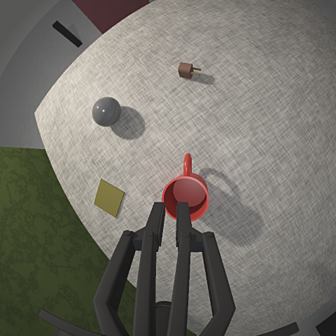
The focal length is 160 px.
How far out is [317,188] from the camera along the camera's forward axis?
25.6cm

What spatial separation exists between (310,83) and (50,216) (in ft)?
3.029

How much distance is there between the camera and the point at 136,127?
0.343 m

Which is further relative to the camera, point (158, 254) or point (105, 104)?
point (158, 254)

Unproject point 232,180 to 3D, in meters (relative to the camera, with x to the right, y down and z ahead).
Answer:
(0.129, 0.026, 0.303)

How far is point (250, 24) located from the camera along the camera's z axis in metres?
0.269

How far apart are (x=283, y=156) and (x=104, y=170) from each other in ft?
1.323

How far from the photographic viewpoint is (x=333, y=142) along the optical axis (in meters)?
0.240

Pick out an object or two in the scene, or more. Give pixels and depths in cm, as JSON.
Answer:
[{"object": "tile", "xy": [109, 198], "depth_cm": 36.0}, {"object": "plug", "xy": [187, 70], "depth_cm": 27.9}, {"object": "ball", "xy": [106, 111], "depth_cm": 29.3}, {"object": "mug", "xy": [186, 192], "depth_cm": 32.0}]

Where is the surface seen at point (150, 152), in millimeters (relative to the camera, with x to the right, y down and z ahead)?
(-38, -33, 338)

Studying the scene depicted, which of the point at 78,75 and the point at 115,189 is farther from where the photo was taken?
the point at 78,75

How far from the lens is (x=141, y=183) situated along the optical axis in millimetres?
345

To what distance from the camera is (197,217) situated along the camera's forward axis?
23.8 cm

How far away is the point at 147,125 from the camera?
1.106 ft

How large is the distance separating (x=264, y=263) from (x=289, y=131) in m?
0.313

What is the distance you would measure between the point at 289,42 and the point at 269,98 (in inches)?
8.52

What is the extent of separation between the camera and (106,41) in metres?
0.360
